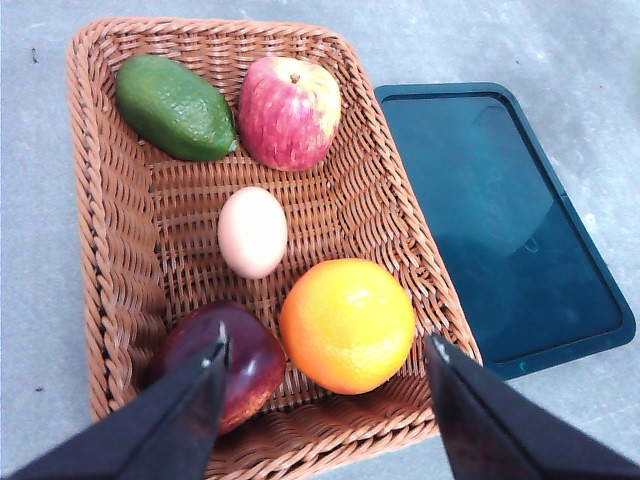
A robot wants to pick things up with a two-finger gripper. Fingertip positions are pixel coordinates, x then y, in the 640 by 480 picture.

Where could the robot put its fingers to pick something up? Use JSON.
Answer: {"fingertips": [[200, 239], [296, 246]]}

